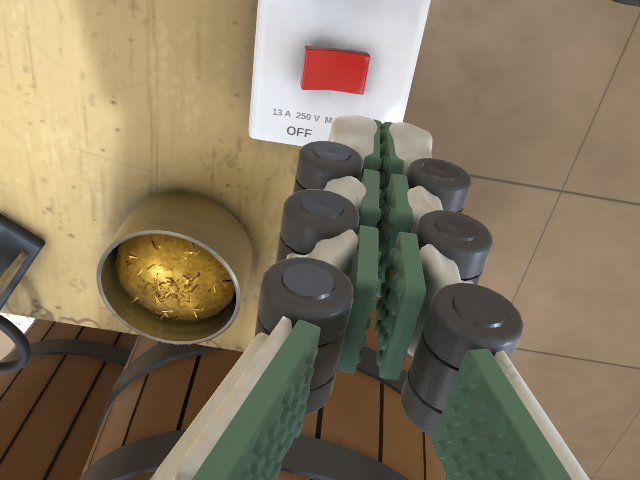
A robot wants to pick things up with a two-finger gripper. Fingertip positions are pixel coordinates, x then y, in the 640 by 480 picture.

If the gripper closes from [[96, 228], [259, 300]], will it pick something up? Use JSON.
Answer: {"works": true}

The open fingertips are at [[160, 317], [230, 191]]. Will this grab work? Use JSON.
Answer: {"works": true}

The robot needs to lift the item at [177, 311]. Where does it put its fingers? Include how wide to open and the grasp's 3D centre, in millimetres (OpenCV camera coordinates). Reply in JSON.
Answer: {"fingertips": [[97, 218], [267, 290]], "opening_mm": 86, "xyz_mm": [-64, 8, 280]}

